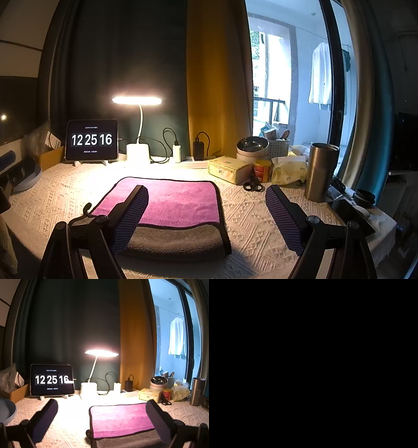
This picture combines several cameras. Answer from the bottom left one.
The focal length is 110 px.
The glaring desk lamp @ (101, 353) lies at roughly 19 inches from the camera.
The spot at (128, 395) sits 24 inches from the camera.
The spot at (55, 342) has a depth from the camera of 22 inches.
